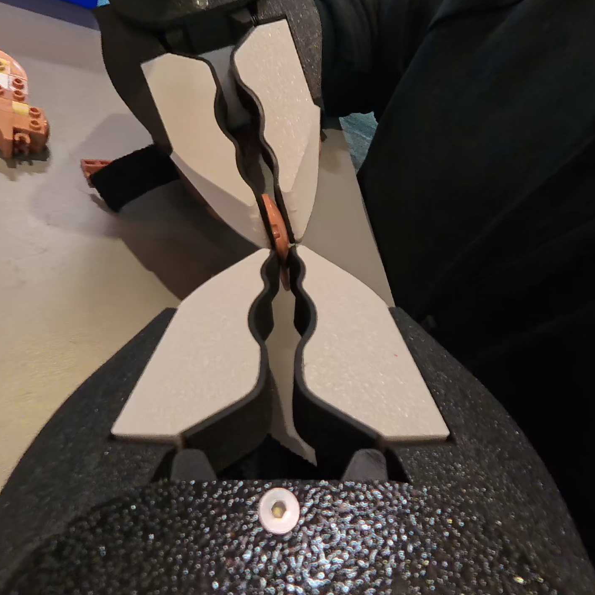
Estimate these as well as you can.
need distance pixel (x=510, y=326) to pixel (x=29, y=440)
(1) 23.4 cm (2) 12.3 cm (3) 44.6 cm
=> 1
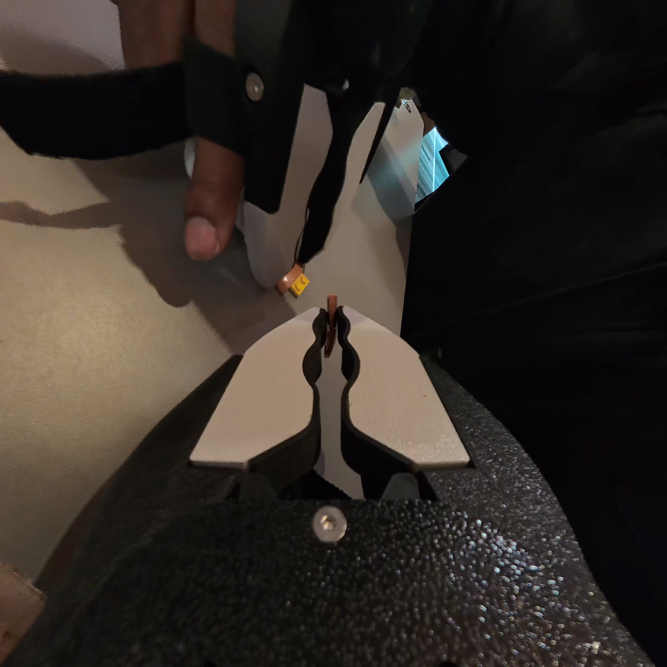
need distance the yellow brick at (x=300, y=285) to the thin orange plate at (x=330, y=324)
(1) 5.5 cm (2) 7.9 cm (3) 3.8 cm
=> 1
